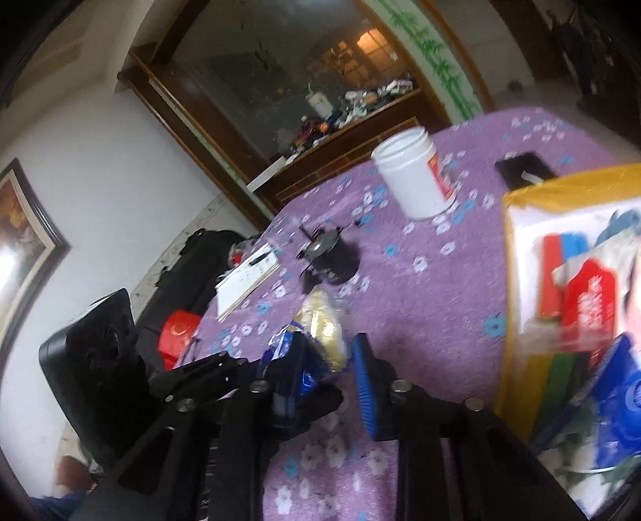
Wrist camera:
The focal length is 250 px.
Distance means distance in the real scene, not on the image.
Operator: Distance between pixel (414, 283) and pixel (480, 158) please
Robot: 27.8 cm or so.
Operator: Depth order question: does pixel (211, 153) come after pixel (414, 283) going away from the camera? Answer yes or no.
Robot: Yes
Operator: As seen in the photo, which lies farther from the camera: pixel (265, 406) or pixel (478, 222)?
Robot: Pixel (478, 222) sits farther back.
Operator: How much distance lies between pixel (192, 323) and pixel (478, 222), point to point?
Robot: Around 104.0 cm, point to point.
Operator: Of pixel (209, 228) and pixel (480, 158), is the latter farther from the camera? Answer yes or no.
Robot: No
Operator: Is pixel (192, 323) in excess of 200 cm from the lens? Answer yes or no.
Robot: No
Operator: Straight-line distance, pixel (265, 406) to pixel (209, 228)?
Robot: I get 189.6 cm.
